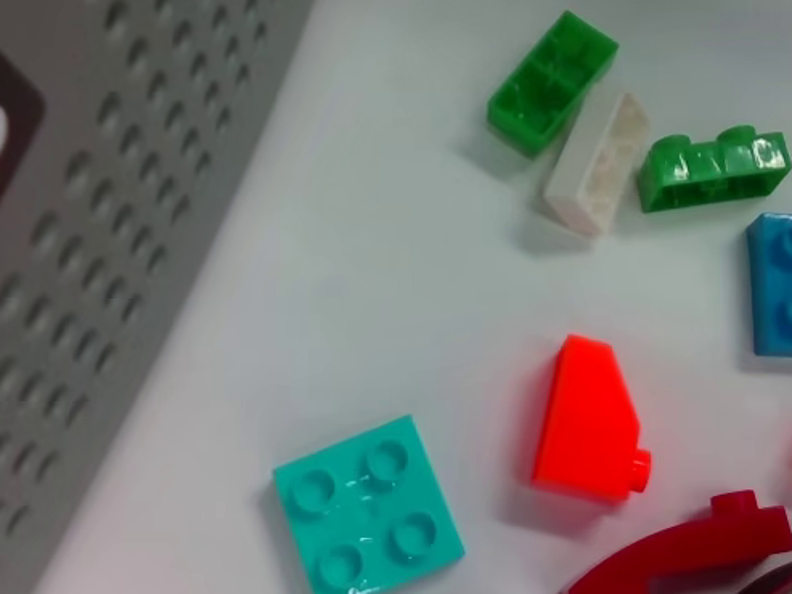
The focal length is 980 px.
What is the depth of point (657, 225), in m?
0.233
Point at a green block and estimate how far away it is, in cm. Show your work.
Position in the image: (540, 97)
Edge pixels: (507, 137), (593, 27)
Span in pixels = sqrt((593 - 507)^2 + (137 - 27)^2) = 140 px
True span: about 3.4 cm
Distance from the camera = focal length * true span / span in pixels = 980 * 3.4 / 140 = 23.8 cm
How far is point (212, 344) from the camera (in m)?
0.220
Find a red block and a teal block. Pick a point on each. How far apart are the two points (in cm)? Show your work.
Red block: pixel (590, 455), depth: about 20.4 cm
Teal block: pixel (373, 530), depth: about 20.1 cm
Gap in the image plane: about 4.7 cm
Depth gap = 20.4 - 20.1 = 0.3 cm
Distance = sqrt(gap in the image plane^2 + depth gap^2) = sqrt(4.7^2 + 0.3^2) = 4.7 cm
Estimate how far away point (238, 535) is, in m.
0.208
